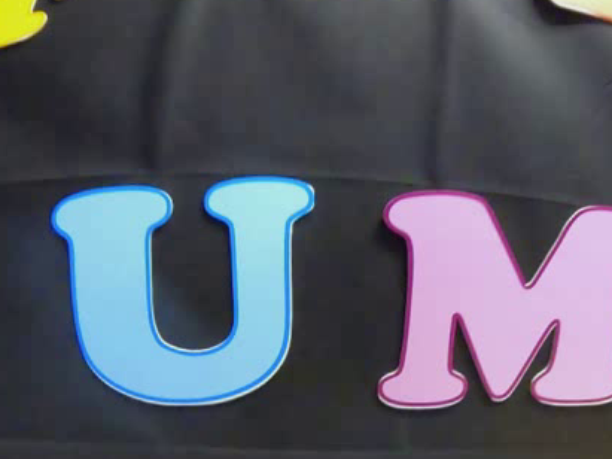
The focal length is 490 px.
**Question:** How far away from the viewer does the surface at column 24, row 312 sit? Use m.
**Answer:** Approximately 0.504 m.

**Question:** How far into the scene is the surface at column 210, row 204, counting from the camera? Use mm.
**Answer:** Approximately 520 mm.

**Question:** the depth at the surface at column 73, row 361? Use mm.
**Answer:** Approximately 499 mm.

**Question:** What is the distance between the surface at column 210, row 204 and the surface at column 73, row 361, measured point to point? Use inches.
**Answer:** Approximately 10.2 in.

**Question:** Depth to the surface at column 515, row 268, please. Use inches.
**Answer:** Approximately 20.2 in.

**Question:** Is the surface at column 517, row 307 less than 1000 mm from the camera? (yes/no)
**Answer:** Yes.

